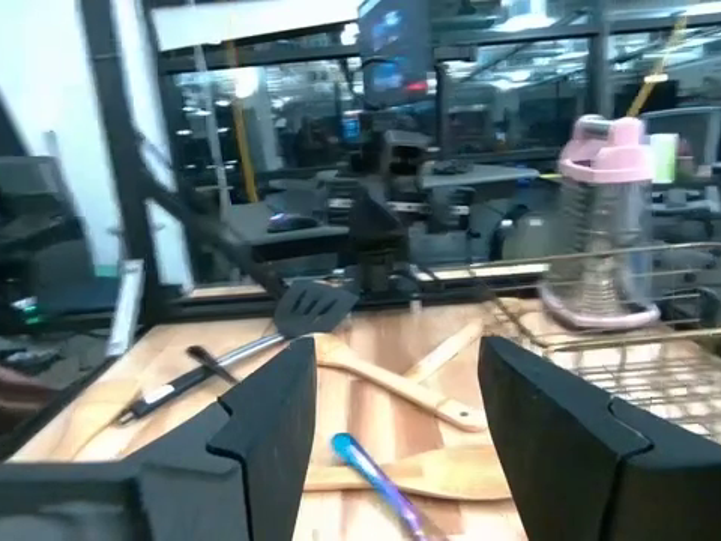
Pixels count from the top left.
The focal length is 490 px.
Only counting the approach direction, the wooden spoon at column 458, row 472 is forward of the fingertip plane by 0.20 metres.
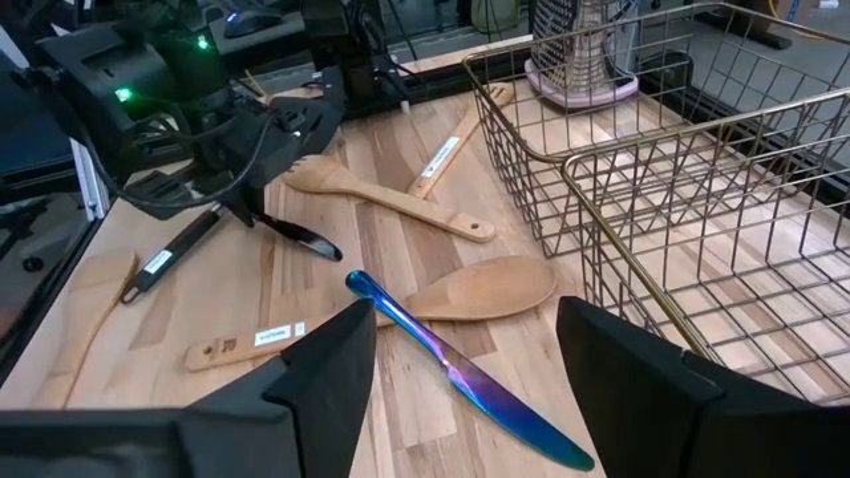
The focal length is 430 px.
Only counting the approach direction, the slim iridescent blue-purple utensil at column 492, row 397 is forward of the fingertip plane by 0.13 metres.
